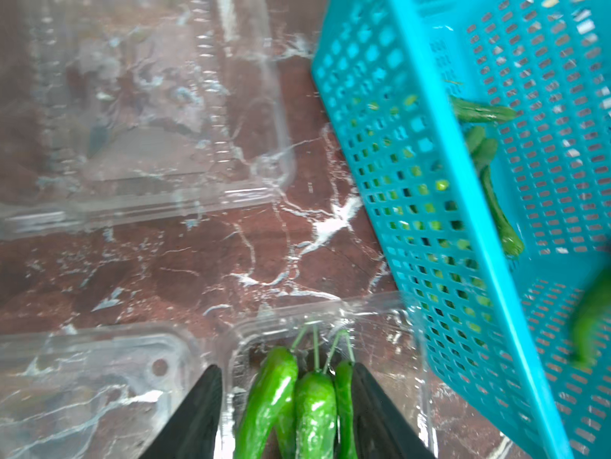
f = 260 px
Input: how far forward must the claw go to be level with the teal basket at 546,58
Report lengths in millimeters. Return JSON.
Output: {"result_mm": 222}
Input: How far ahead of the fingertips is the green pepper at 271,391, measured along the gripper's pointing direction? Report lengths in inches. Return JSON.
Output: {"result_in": 1.4}
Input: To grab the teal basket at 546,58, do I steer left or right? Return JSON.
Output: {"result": "right"}
